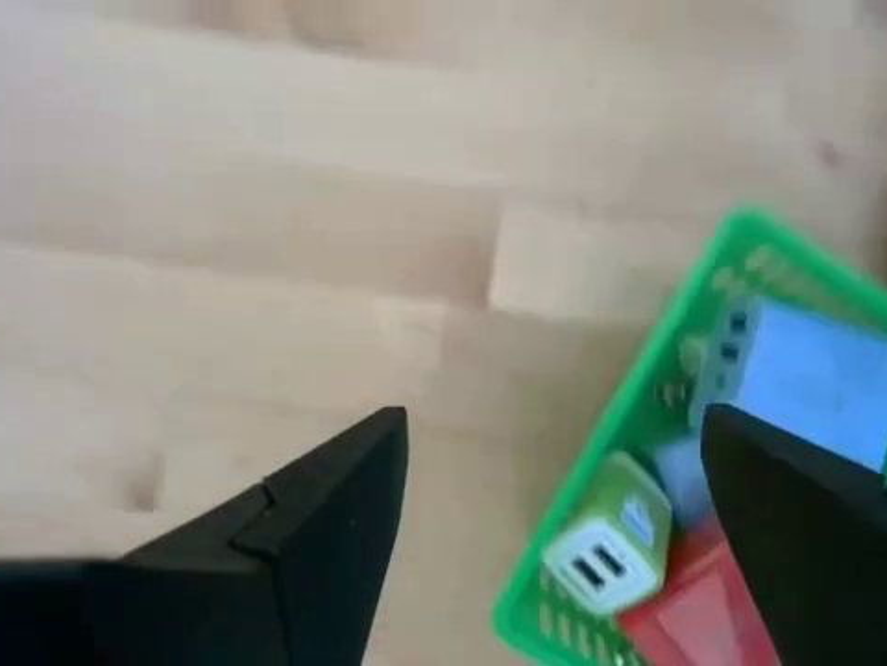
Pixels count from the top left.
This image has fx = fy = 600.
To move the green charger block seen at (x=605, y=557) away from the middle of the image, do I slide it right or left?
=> right
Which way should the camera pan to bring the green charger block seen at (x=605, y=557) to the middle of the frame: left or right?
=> right
